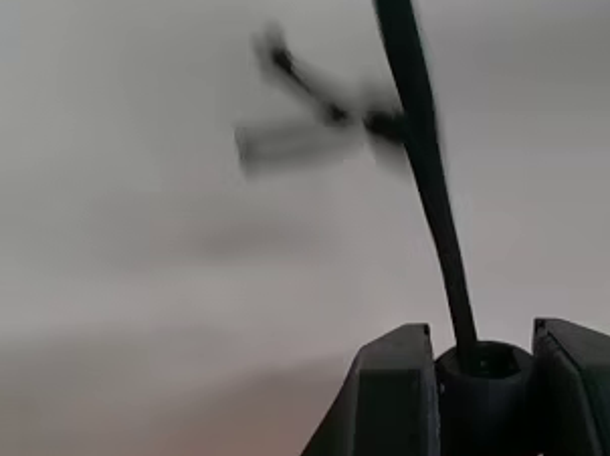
Say which is nearer to the lens: pixel (427, 396) or pixel (192, 317). Answer in JSON.
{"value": "pixel (427, 396)"}
Which one is farther, camera-wise: pixel (116, 390) or pixel (386, 430)? Answer in JSON.
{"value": "pixel (116, 390)"}
Give me the direct distance from pixel (116, 390) to pixel (207, 237). Answer in millimetres. Answer in JSON.
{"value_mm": 29}
which is deeper pixel (570, 348) or pixel (207, 237)
Answer in JSON.
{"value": "pixel (207, 237)"}
